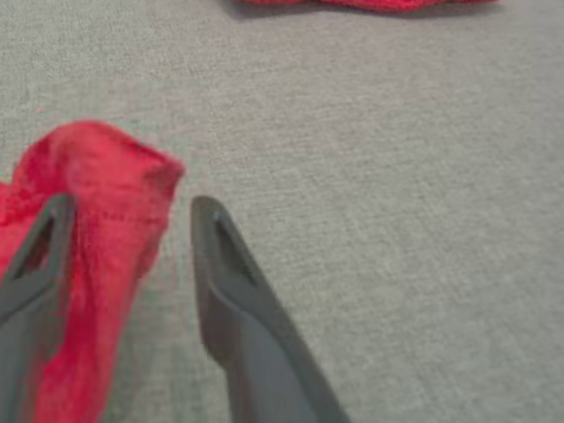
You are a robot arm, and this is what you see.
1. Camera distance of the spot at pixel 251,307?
3.4 in
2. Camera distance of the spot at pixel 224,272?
3.6 in
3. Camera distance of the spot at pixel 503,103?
9.4 in
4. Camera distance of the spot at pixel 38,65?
8.1 in
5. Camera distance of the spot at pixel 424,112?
8.8 in
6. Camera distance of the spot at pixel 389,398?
5.6 in
